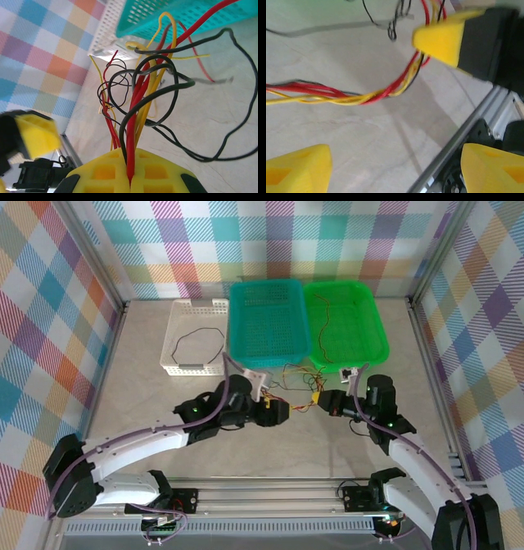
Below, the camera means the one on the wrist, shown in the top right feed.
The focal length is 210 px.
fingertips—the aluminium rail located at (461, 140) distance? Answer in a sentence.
The separation between the fingertips and the aluminium rail located at (461, 140) measures 36.1 centimetres.
